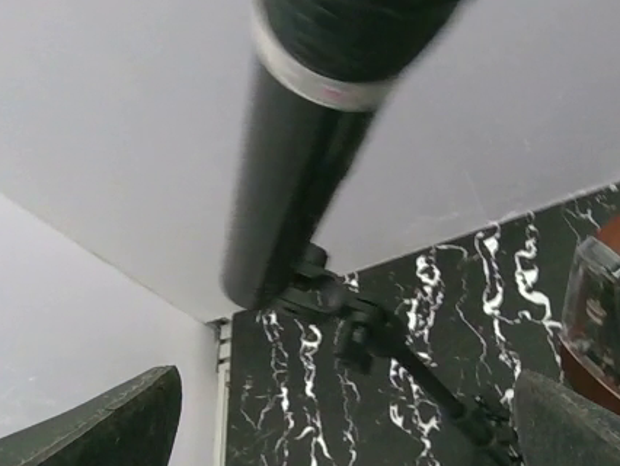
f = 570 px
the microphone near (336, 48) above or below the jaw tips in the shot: Above
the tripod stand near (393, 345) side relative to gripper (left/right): Right
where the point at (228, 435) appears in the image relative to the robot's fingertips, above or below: Below
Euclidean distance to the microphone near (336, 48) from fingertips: 8cm
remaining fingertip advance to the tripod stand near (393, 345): 9cm
